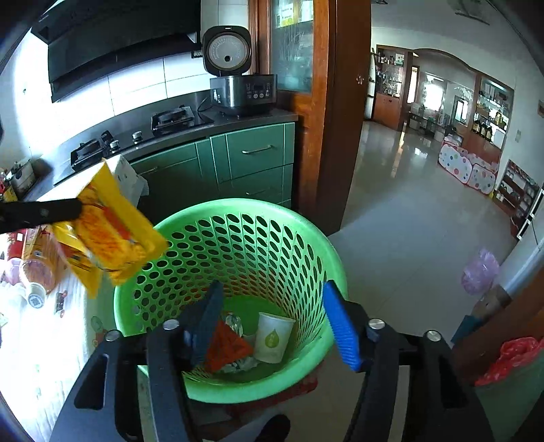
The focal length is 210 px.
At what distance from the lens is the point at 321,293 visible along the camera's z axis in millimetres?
245

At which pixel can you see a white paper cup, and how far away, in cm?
(272, 337), 32.9 cm

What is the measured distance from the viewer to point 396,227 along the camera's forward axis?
55.72 inches

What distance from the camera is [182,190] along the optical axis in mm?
791

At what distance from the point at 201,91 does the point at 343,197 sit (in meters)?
1.061

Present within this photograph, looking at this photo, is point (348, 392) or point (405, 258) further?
point (405, 258)

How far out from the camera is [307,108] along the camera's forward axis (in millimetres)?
810

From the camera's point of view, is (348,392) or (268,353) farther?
(348,392)

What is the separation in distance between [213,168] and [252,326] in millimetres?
642

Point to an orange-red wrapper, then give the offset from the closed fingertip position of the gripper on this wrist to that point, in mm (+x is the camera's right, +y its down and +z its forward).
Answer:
[228,347], offset (-71, 153, 172)

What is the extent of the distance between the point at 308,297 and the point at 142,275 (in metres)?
0.243

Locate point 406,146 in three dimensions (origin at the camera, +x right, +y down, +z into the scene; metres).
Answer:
(2.422, -1.521, 2.960)

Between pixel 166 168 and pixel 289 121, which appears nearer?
pixel 166 168

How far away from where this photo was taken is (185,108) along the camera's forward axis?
2.578 feet

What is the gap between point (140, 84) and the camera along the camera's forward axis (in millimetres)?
769

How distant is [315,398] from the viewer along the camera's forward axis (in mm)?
651

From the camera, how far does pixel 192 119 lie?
2.664 feet

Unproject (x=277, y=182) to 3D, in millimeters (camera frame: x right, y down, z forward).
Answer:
(33, -245, 1018)

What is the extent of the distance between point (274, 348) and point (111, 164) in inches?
25.40
